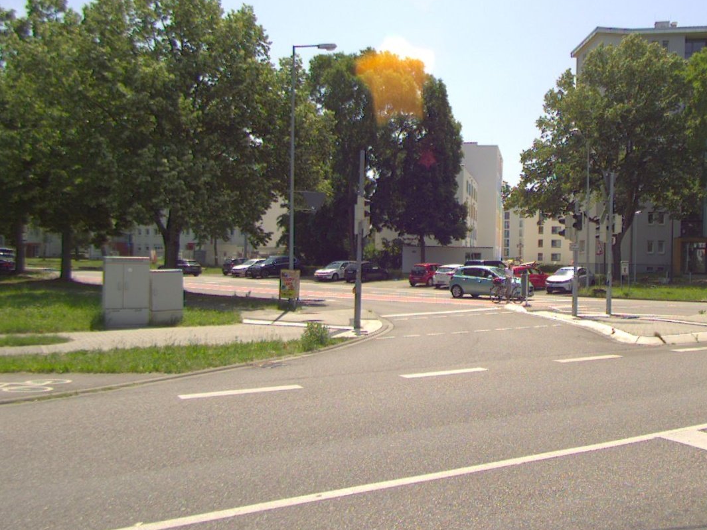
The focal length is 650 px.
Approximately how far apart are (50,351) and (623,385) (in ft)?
28.8

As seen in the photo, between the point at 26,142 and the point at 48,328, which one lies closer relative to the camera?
the point at 48,328

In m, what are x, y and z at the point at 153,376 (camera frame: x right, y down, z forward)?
(-2.63, 1.43, 9.06)

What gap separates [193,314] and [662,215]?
54958 mm

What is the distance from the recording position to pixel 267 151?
27.8 metres

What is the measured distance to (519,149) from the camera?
167ft

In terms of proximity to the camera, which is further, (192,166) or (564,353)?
(192,166)

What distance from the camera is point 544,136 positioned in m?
51.6

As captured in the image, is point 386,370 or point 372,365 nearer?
point 386,370

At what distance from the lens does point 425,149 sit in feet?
206

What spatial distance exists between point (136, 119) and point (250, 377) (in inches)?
813

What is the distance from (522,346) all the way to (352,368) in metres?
3.80

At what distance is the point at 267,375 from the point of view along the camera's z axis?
899 centimetres

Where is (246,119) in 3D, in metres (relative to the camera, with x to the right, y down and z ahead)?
(-4.44, -5.92, 28.48)

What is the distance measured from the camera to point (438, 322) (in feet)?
56.5

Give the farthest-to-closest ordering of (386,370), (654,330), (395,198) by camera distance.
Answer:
(395,198)
(654,330)
(386,370)

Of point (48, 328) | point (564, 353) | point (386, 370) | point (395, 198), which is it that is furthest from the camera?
point (395, 198)

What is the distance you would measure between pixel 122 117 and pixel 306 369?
57.2 ft

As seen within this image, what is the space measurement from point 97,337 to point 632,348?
1017cm

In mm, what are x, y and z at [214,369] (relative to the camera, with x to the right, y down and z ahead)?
(-1970, 1444, 9692)

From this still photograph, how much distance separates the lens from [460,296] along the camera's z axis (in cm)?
2703

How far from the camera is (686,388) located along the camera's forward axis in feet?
24.8

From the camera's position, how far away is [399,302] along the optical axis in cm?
2445
